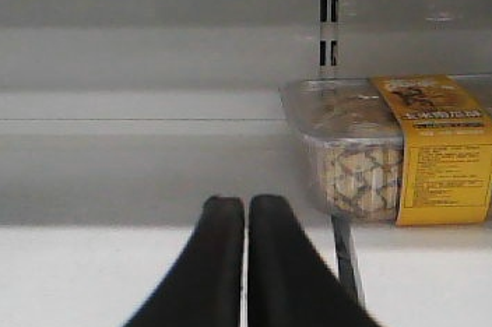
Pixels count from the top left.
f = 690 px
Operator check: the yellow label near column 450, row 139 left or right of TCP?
right

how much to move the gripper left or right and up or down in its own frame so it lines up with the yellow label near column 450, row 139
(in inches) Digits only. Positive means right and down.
[6.3, 6.5]

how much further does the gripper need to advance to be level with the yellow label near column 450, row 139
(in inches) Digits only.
14.6

